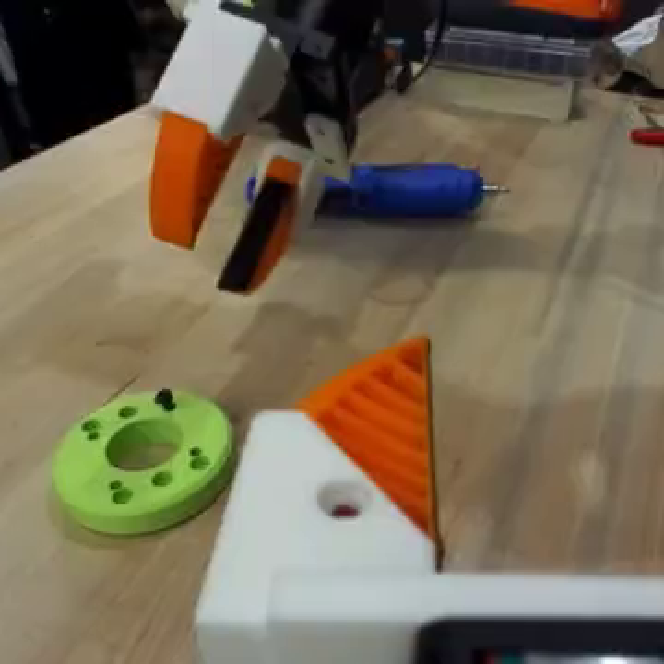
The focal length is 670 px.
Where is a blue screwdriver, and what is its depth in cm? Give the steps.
Position in the image: (408, 190)
Edge pixels: (412, 165), (412, 216)
Span in pixels = 216 - 165 = 51 px
Actual span ~ 4.4 cm
Depth = focal length * actual span / span in pixels = 670 * 4.4 / 51 = 57.8 cm
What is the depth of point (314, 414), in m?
0.17
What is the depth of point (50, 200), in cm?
61.0
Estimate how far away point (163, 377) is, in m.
0.42
